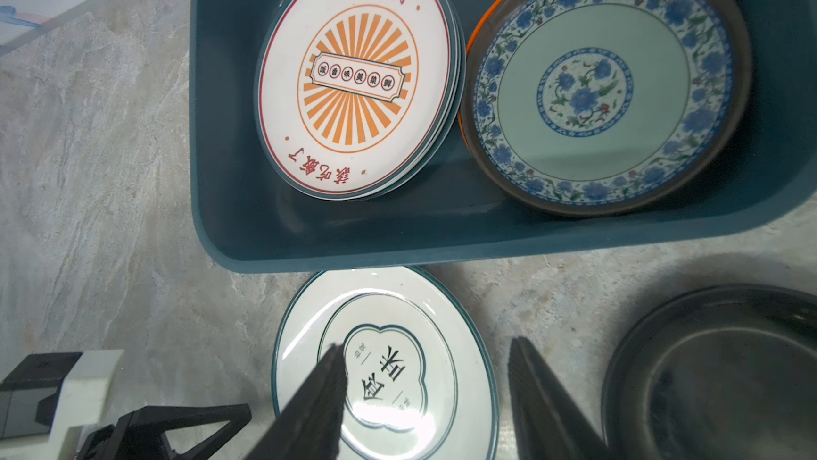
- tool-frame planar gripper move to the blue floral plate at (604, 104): 11.2 cm right, then 4.0 cm up
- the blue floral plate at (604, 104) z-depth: 20.2 cm
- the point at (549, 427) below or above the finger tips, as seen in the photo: Below
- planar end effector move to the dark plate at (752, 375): 18.0 cm right, then 7.9 cm down
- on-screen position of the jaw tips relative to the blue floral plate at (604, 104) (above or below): Below
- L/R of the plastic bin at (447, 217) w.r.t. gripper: Right
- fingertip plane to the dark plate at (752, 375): 5.2 cm
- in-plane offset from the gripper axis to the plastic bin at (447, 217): 1.4 cm right, then 3.9 cm down
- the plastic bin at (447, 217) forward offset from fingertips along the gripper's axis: 13.9 cm
